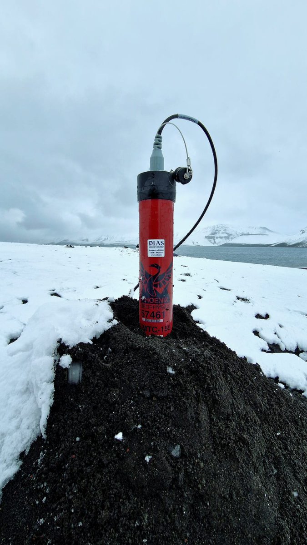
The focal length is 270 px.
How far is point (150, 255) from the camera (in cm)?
46.9
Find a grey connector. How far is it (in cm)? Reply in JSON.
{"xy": [157, 155], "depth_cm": 46.0}
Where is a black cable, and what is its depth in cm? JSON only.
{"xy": [215, 170], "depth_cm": 50.5}
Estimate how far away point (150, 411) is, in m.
0.337
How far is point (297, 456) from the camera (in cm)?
35.9
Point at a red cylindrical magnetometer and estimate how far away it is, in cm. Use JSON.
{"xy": [155, 250], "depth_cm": 46.6}
